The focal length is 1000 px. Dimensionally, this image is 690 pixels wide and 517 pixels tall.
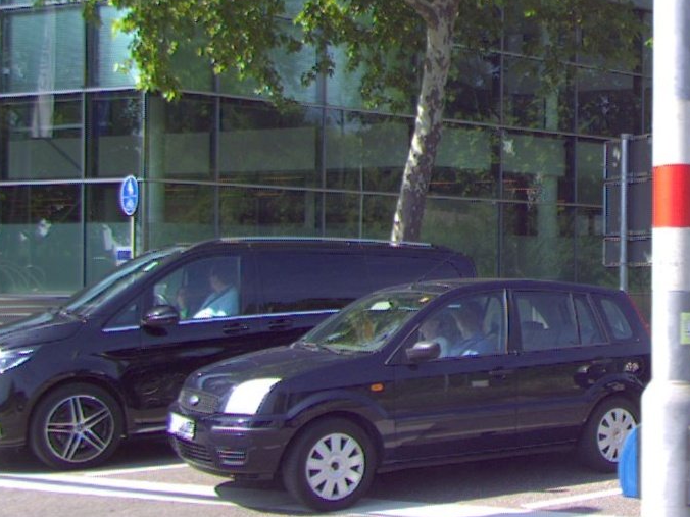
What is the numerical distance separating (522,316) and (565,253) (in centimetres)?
6477

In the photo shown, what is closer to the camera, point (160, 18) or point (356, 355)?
point (356, 355)

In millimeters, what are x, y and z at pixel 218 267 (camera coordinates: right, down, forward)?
(-1115, 79, 9611)

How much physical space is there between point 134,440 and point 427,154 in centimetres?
743

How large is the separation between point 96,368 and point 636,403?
4.58 m

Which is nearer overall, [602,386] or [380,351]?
[380,351]

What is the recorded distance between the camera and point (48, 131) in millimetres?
46990

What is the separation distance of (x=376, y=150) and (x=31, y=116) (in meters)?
12.5

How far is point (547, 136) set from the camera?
35.5 meters

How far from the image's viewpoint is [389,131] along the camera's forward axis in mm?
33348

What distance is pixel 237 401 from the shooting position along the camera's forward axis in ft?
22.2

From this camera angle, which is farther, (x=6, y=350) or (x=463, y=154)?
(x=463, y=154)

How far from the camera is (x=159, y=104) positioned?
29274 millimetres

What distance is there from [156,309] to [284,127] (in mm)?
24849

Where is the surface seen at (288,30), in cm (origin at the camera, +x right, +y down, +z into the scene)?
(-88, -372, 1746)

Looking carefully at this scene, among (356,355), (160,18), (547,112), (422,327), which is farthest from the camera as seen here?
(547,112)

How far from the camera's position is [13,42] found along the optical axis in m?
52.2

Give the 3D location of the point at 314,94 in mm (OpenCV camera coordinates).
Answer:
(-643, -3860, 25083)

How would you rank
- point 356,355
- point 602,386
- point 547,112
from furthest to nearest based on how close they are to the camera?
point 547,112
point 602,386
point 356,355

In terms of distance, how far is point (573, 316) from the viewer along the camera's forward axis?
8.22 meters

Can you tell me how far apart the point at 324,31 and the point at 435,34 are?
4.51m

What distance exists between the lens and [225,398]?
6979 millimetres

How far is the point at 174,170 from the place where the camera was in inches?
929
